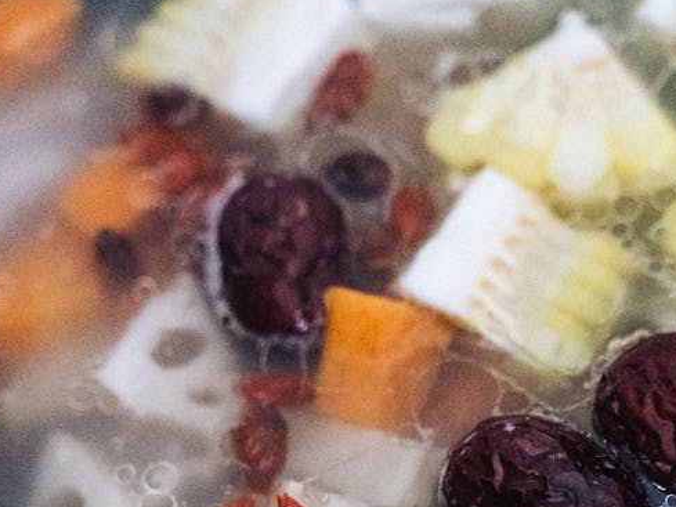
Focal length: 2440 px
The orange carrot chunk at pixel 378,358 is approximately 0.8 inches in width.
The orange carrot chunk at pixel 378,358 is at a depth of 14.1 inches.
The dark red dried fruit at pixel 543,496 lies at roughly 13.0 inches from the camera.
